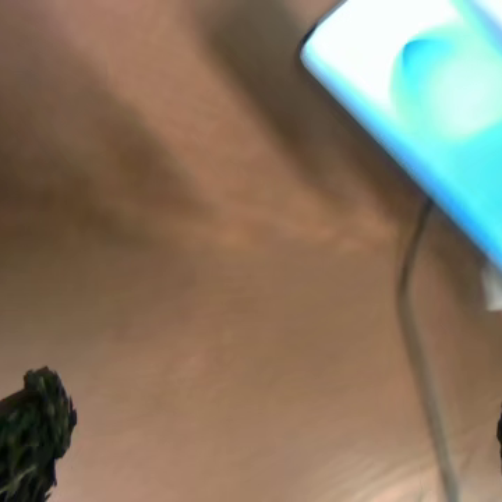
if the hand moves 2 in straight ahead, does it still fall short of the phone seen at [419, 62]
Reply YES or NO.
YES

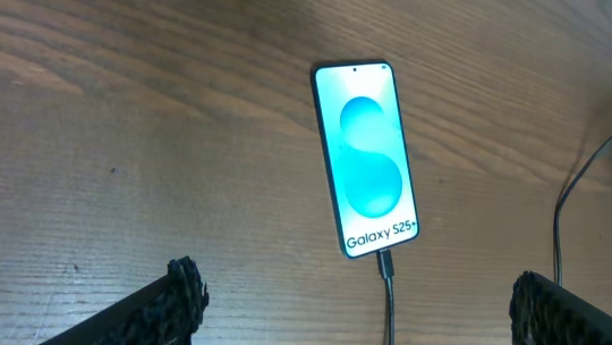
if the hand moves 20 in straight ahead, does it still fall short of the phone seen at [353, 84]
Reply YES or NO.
NO

